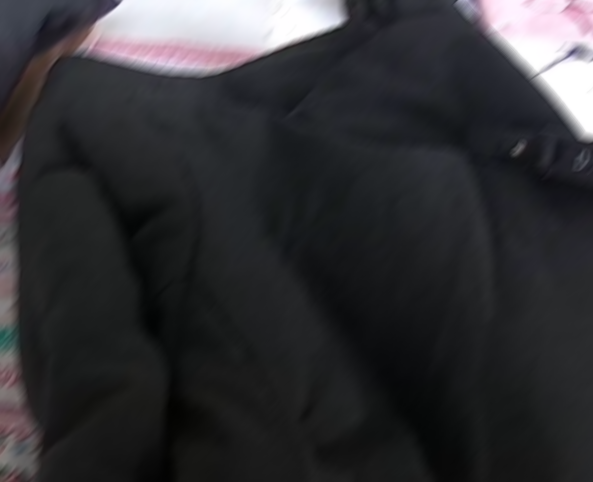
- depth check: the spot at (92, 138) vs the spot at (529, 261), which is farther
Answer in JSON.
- {"answer": "spot at (529, 261)"}
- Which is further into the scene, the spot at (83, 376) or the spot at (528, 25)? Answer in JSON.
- {"answer": "spot at (528, 25)"}
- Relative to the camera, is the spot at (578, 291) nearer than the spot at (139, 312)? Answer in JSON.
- {"answer": false}
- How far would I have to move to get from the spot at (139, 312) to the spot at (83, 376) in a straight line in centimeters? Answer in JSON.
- {"answer_cm": 2.1}
